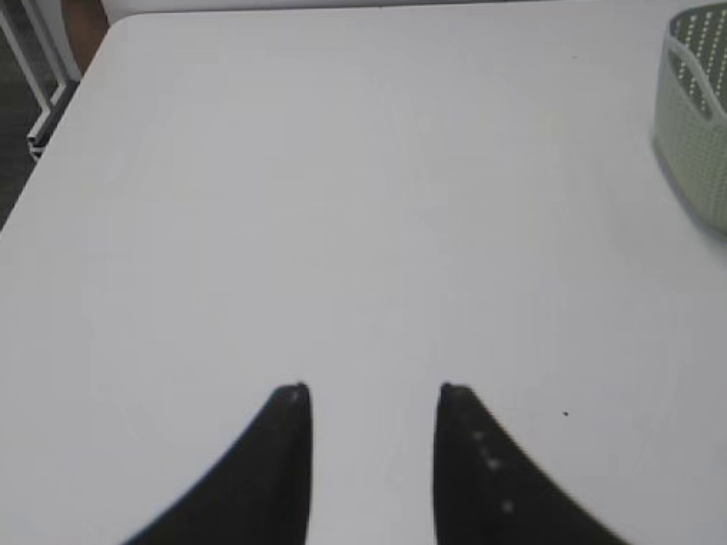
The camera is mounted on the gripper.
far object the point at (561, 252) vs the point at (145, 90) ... point at (145, 90)
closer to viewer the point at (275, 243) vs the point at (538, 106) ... point at (275, 243)
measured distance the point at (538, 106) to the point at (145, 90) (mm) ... 329
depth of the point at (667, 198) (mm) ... 471
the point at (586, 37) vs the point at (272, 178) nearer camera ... point at (272, 178)
